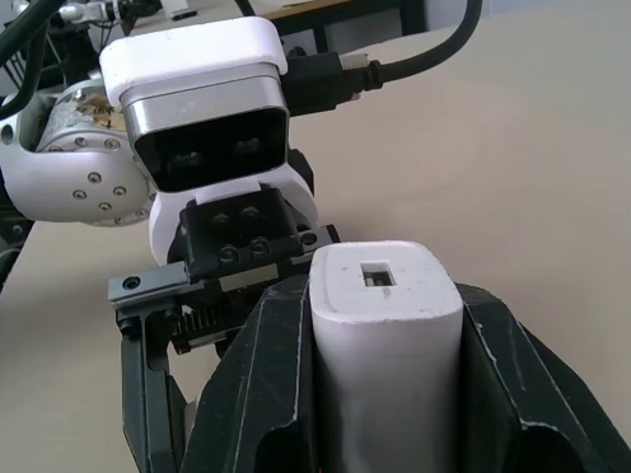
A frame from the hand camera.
Tell me the distance from the viewpoint to the small cube charger at [383, 318]. Tell me briefly.
Its depth is about 68 millimetres.
Tell me the distance from the viewpoint to the white charger at [383, 345]. Tell me briefly.
Its depth is about 68 millimetres.
Tell me the distance from the viewpoint to point [365, 388]. Tell me briefly.
Its depth is about 69 millimetres.
Tell me the distance from the viewpoint to point [243, 211]. Tell me briefly.
Its depth is about 170 millimetres.
Tell me the distance from the viewpoint to point [176, 249]. Tell me briefly.
Its depth is about 186 millimetres.
Tell me the distance from the viewpoint to point [291, 239]. Tell me briefly.
Its depth is about 164 millimetres.
